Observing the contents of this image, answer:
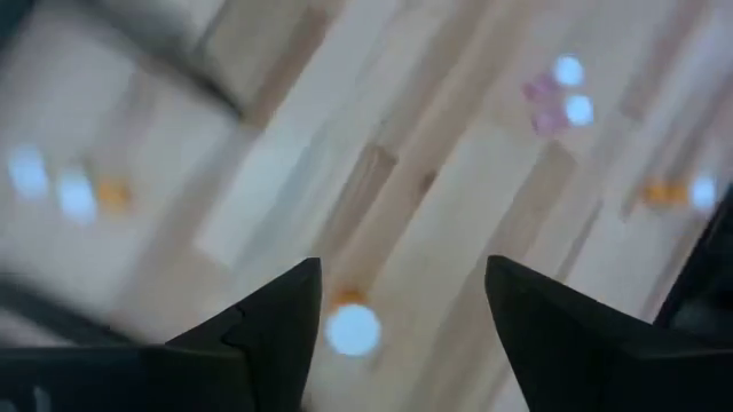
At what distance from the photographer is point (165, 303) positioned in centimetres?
35.5

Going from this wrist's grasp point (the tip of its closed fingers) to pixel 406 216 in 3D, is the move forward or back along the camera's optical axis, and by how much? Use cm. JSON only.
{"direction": "forward", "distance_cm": 28.1}

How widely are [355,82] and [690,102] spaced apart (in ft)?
1.323

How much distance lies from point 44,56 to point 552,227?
534 millimetres

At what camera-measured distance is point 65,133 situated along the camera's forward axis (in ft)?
1.113

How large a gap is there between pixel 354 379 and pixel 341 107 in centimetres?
28.2

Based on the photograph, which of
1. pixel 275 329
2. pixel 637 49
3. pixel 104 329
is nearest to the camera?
pixel 275 329

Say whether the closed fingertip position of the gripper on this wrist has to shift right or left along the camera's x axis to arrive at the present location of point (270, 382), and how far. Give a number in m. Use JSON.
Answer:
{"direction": "left", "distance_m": 0.028}

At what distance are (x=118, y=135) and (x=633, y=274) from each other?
57.4cm

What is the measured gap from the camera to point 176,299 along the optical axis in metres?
0.357

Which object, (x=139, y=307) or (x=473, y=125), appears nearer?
(x=139, y=307)

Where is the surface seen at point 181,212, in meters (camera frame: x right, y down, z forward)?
(-0.182, 0.002, 0.356)

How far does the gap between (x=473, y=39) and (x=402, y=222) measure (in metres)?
0.212

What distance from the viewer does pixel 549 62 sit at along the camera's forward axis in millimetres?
412

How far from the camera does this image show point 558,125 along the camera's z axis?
415 mm

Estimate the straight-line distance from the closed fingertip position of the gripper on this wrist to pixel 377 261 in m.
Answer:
0.279

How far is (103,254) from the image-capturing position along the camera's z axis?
0.346 m

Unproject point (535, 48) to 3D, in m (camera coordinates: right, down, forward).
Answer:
(0.184, -0.179, 0.409)

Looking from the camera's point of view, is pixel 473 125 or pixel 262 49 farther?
pixel 473 125

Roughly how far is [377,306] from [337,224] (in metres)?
0.095

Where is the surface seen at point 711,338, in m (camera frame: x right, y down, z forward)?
(0.389, 0.146, 0.419)

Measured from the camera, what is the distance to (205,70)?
0.358m

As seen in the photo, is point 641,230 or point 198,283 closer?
point 198,283

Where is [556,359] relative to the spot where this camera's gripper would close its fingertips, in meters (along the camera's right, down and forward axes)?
(0.027, 0.011, -0.036)

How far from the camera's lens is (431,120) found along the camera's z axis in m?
0.393

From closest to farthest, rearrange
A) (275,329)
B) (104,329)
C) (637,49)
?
(275,329) → (104,329) → (637,49)

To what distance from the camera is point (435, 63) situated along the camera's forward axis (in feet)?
1.288
